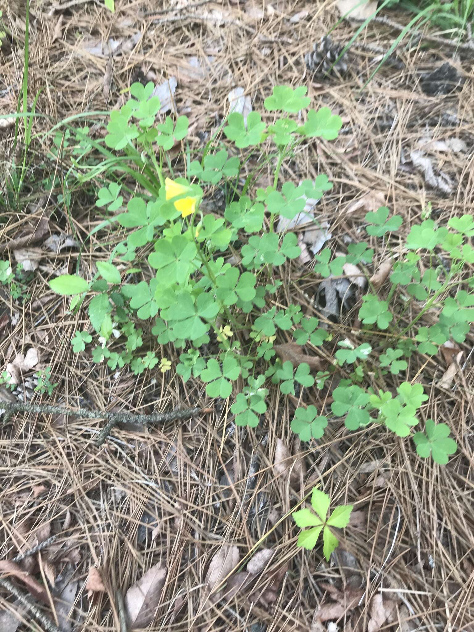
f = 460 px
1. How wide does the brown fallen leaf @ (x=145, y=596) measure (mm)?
23mm or so.
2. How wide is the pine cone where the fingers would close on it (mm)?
Something like 41mm.
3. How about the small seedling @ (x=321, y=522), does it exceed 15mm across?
yes
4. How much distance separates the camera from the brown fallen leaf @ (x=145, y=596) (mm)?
Somewhere near 316mm.
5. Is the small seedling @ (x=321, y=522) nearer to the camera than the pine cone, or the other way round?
It's the small seedling.
